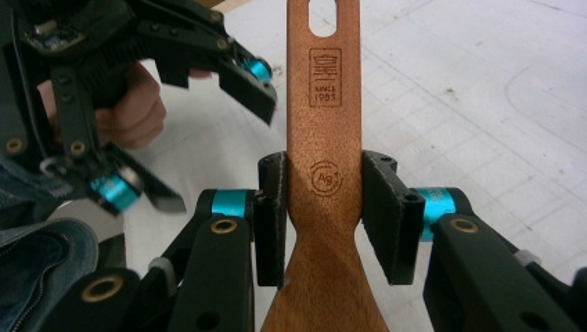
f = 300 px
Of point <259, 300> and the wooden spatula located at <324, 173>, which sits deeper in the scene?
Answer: point <259, 300>
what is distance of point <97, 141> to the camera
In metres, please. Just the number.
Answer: 0.127
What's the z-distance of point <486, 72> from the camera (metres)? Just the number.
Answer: 0.214
